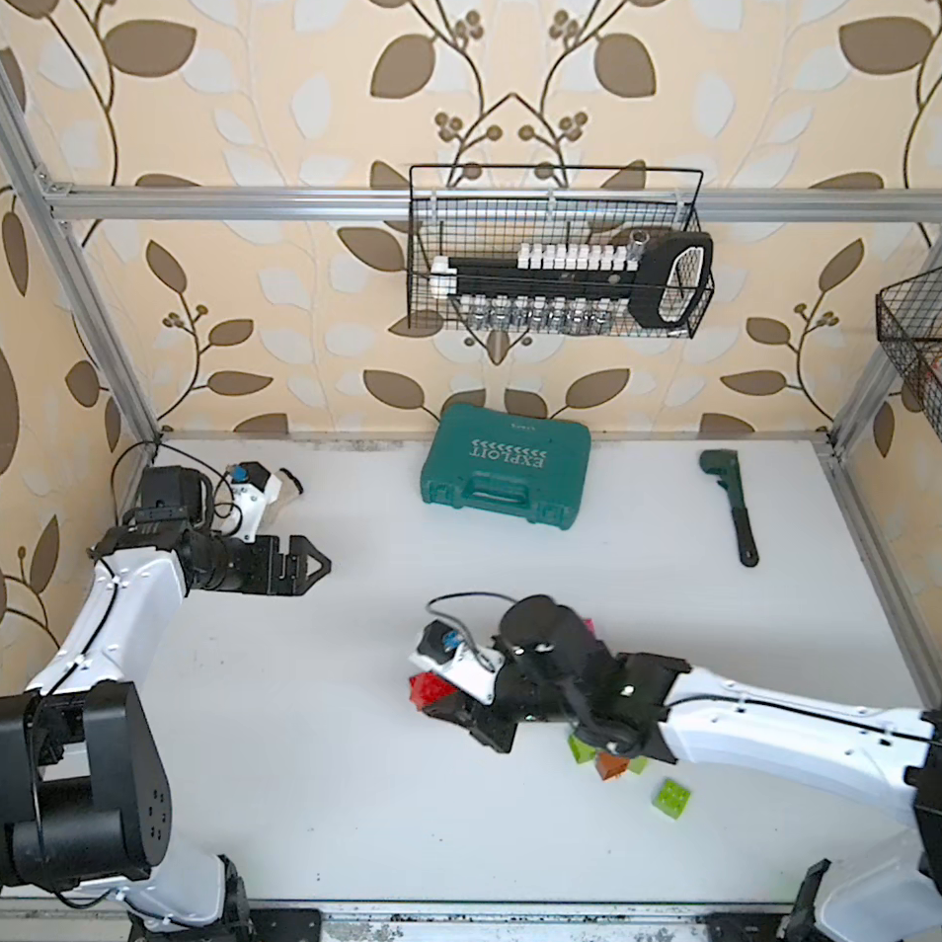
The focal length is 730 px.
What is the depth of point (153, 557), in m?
0.611
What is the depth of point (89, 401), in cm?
109.8
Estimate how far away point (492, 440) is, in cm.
115.7
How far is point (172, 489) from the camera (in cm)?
70.9
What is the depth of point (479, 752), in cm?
71.5
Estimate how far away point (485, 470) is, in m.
1.117
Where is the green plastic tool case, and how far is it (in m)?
(513, 462), 1.129 m
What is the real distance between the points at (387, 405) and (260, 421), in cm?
22.2
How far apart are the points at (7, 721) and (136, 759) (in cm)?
8.0
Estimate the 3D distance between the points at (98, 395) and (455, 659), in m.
0.781
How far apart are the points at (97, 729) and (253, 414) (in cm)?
85.8
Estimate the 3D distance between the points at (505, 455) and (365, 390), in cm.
25.8
